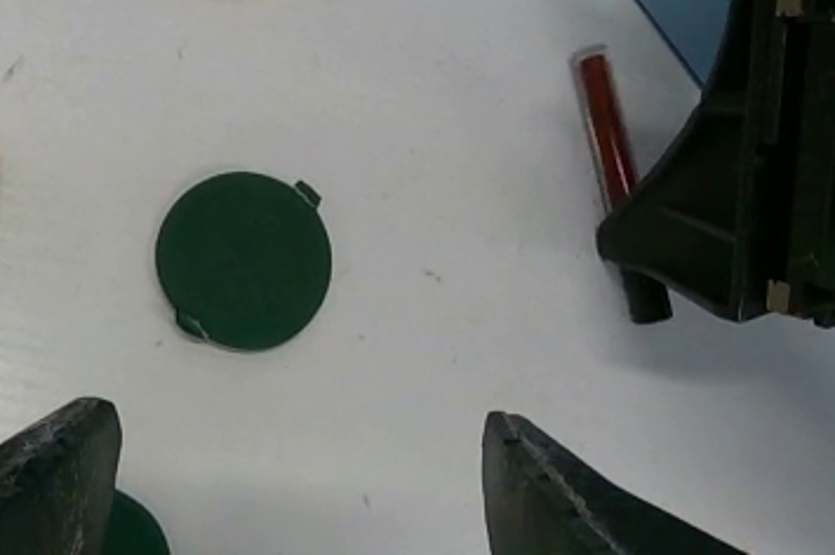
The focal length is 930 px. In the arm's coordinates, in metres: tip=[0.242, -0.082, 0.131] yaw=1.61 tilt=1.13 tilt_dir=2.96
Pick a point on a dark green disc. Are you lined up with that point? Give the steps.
Dark green disc: pixel (245, 250)
Going straight down, the gripper lands at: (125, 460)
Gap right in the image ≈ 0.030 m
Gap up in the image ≈ 0.063 m
Image right, in the arm's axes = (cos(yaw), sin(yaw)) = (cos(1.61), sin(1.61)) = (-0.039, 0.999)
Image up, in the arm's axes = (-sin(yaw), cos(yaw)) = (-0.999, -0.039)
Move = gap right · image right + gap up · image up = 0.030 · (-0.039, 0.999) + 0.063 · (-0.999, -0.039) = (-0.064, 0.028) m
Goal = tip + move = (0.242, -0.082) + (-0.064, 0.028) = (0.178, -0.054) m
Length of the move = √((-0.064)² + 0.028²) = 0.070 m
Lined up (within 0.02 m)? 0.070 ≥ 0.02, so no
